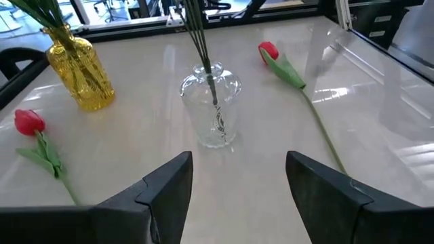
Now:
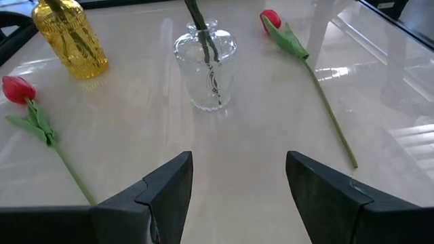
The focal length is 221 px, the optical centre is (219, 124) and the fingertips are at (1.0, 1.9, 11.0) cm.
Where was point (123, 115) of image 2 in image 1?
[129, 146]
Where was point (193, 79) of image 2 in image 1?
[200, 119]
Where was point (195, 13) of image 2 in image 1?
[205, 60]
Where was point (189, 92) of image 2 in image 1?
[195, 131]
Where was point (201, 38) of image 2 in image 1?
[209, 82]
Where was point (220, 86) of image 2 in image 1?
[225, 124]
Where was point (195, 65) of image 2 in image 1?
[202, 106]
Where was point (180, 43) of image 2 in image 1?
[186, 84]
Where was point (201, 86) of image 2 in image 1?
[207, 125]
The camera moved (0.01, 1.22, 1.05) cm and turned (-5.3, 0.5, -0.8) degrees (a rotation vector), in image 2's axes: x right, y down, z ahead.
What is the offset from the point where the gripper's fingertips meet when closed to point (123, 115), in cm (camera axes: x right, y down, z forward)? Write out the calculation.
In image 1: (129, 146)
Lens distortion: small
Without the rotation = (129, 146) rotated by (5.3, -0.5, 0.8) degrees = (127, 124)
Shift in y = 124 - 115 = 9 px, too small to triangulate
Depth ~ 28.9 cm
Right of the camera = (x - centre x) * depth / focal length = (123 - 219) * 28.9 / 221 = -12.6 cm
Down from the camera = (y - centre y) * depth / focal length = (115 - 124) * 28.9 / 221 = -1.2 cm
Offset = (right, down, depth) - fingertips = (-12.6, -1.2, 28.9) - (1.0, 1.9, 11.0) = (-13.6, -3.1, 17.9) cm
If I closed now, would that point be between the fingertips? no
